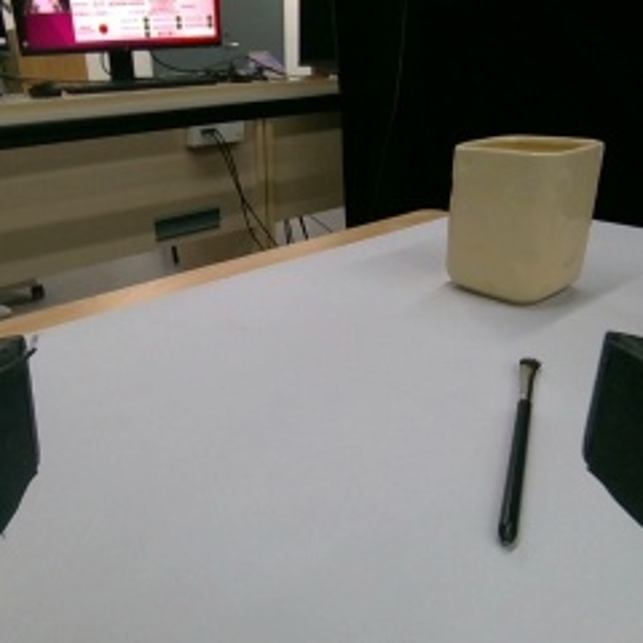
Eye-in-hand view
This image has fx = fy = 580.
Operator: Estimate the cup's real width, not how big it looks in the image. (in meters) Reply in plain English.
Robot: That'd be about 0.097 m.
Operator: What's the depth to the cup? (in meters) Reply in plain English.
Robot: Approximately 0.388 m.
